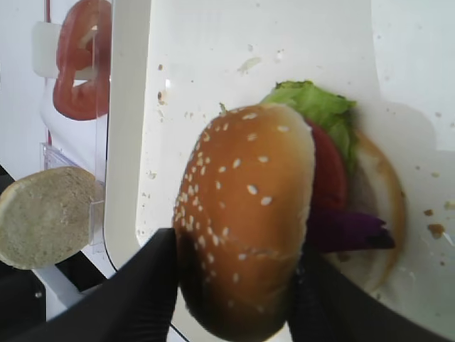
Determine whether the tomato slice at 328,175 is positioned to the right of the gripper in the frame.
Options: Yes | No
Yes
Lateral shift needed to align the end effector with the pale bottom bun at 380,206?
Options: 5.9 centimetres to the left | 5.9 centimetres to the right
5.9 centimetres to the right
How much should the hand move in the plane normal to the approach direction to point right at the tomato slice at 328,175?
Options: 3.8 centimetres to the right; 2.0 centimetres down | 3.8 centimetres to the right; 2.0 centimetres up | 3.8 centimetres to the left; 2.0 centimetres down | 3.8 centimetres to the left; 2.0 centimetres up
3.8 centimetres to the right; 2.0 centimetres up
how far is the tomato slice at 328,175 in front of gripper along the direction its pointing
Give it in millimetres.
22 millimetres
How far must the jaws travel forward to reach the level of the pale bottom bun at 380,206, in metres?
0.021 metres
